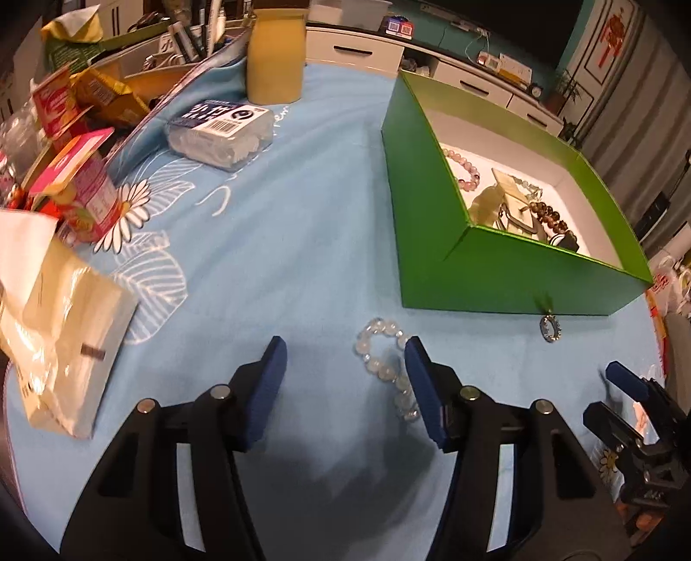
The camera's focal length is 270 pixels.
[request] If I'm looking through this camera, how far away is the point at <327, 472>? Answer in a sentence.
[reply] The camera is 9.7 cm from the point at <327, 472>.
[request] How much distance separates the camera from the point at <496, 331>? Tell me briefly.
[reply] Around 15.0 cm.
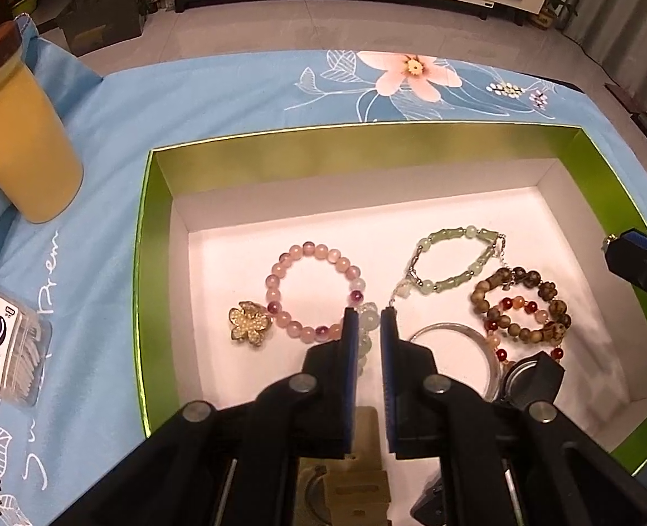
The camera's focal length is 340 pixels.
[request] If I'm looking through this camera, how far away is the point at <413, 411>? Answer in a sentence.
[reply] The camera is 7.3 cm from the point at <413, 411>.
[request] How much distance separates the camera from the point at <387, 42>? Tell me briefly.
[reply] Around 116.2 cm.
